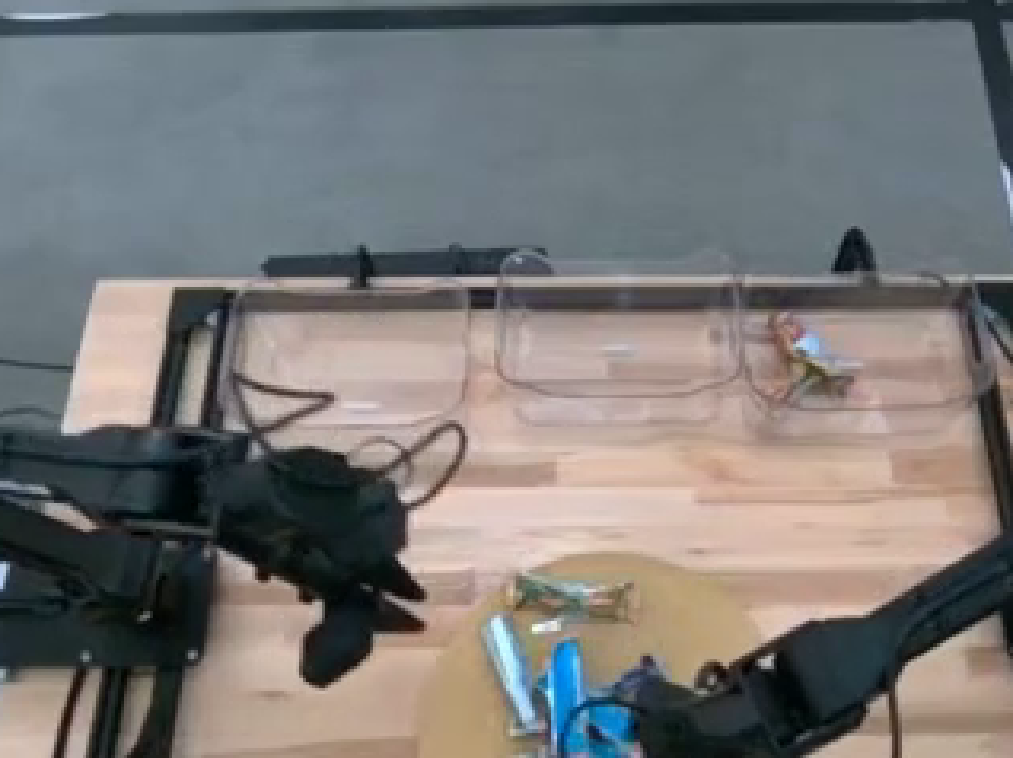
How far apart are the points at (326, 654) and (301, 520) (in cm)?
11.8
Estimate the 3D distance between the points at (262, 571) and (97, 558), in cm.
22.0
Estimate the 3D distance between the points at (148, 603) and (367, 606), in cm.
27.0
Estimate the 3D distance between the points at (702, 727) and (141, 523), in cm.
40.5
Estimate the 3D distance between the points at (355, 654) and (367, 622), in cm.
2.9
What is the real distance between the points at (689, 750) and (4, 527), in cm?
57.4
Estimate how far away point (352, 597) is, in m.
0.774
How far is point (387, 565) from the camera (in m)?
0.837
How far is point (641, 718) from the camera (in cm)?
81.9
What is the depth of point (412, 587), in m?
0.853
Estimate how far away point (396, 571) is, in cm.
84.2
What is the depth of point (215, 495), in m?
0.694
